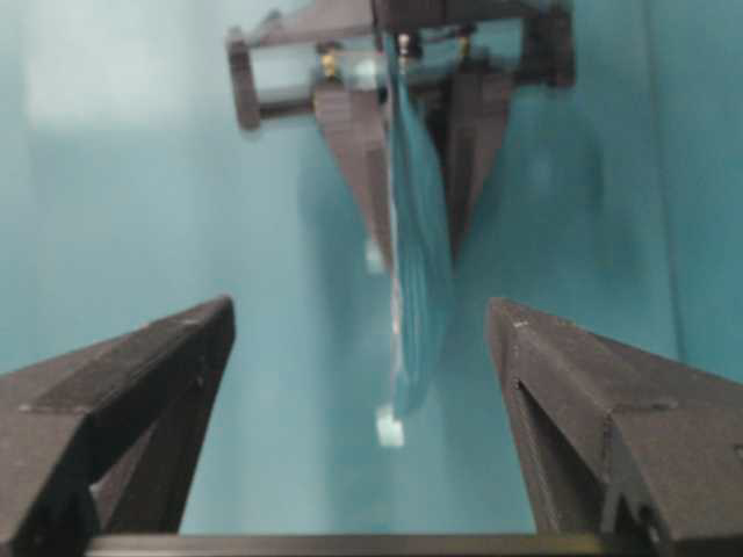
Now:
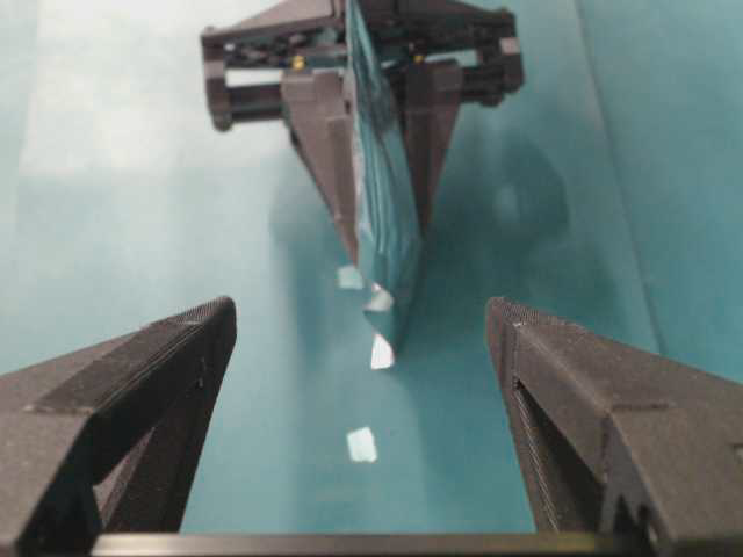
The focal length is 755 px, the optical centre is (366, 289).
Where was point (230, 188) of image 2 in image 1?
[254, 156]
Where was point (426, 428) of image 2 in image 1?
[450, 413]
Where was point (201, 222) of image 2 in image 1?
[226, 194]
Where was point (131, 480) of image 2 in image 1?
on the gripper
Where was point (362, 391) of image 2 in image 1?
[390, 376]
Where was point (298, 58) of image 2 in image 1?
[331, 58]
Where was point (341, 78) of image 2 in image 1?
[379, 91]
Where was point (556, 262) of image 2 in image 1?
[587, 249]
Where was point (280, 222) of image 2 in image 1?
[307, 196]
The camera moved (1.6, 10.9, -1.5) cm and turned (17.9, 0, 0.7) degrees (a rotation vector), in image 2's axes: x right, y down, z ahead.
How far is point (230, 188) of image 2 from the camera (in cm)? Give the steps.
Same point in image 1: (254, 156)
Lens distortion: small
Without the rotation = (254, 156) rotated by (-17.9, 0, -0.7) degrees = (254, 395)
Parallax in y = 395 - 188 = 207 px
Pixels from centre = 395 - 289 = 106 px
Depth = (focal length * move down - pixels from centre * move ahead) / parallax = (755 * 10.9 - 106 * (-1.5)) / 207 = (8229.5 - (-159)) / 207 = 8388.5 / 207 = 40.5 cm
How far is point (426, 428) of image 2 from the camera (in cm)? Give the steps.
Same point in image 1: (450, 413)
Lens distortion: small
Without the rotation = (450, 413) rotated by (-17.9, 0, -0.7) degrees = (462, 676)
Parallax in y = 676 - 428 = 248 px
Pixels from centre = 676 - 289 = 387 px
Depth = (focal length * move down - pixels from centre * move ahead) / parallax = (755 * 10.9 - 387 * (-1.5)) / 248 = (8229.5 - (-580.5)) / 248 = 8810 / 248 = 35.5 cm
